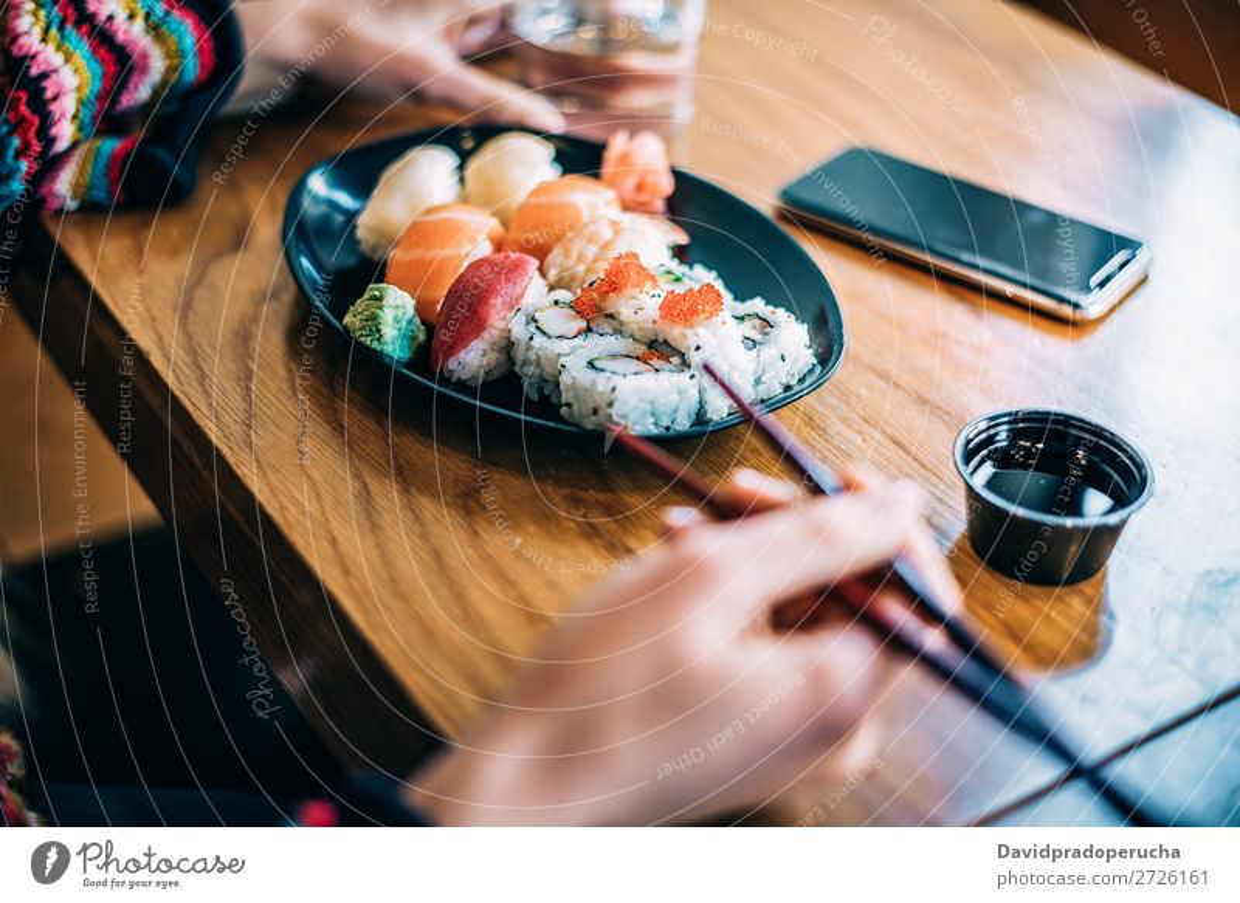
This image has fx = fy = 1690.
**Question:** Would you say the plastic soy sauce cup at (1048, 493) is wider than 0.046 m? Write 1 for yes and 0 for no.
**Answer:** 1

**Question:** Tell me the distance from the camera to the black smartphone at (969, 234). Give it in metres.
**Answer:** 0.689 m

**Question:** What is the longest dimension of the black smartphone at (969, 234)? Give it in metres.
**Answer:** 0.147 m

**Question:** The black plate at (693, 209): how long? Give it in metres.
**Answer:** 0.219 m

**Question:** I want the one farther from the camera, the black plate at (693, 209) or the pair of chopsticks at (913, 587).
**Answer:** The black plate

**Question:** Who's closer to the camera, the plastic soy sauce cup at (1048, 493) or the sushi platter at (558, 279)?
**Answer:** The plastic soy sauce cup

